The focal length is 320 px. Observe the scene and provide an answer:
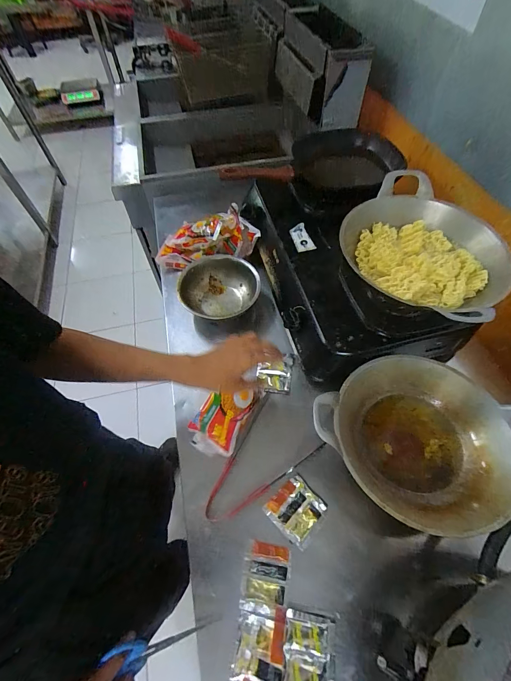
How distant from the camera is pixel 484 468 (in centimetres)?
49.9

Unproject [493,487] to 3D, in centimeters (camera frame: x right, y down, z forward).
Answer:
(35.3, 21.9, 47.3)

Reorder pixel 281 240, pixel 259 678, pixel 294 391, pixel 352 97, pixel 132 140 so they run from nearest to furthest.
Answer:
pixel 259 678, pixel 294 391, pixel 281 240, pixel 352 97, pixel 132 140

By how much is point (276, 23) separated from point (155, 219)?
2.855 feet

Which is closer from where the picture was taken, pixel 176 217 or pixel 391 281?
pixel 391 281

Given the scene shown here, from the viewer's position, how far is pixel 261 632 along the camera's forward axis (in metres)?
0.440

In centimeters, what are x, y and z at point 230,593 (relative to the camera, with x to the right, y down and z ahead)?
(-3.7, 37.2, 46.7)

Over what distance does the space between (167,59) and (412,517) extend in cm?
243.4

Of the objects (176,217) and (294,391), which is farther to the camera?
(176,217)

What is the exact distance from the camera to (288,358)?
67.2 cm

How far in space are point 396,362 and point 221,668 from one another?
525 mm

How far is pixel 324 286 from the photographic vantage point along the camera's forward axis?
0.629 m

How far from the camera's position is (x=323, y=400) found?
0.497 meters

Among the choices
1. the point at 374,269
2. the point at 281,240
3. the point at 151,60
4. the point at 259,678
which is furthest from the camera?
the point at 151,60

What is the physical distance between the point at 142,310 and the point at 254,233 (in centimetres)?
171.2

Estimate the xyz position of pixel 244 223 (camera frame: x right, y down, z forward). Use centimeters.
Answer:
(-2.8, -28.9, 78.9)

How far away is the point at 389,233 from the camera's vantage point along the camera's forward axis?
1.990 feet

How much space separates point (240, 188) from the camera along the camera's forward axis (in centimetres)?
96.1

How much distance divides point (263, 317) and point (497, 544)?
0.574 meters

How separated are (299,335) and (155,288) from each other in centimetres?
192.5

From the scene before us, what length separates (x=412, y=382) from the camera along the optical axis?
593 millimetres

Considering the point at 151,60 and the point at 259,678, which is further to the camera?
the point at 151,60

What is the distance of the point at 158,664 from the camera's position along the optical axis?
51.64 inches
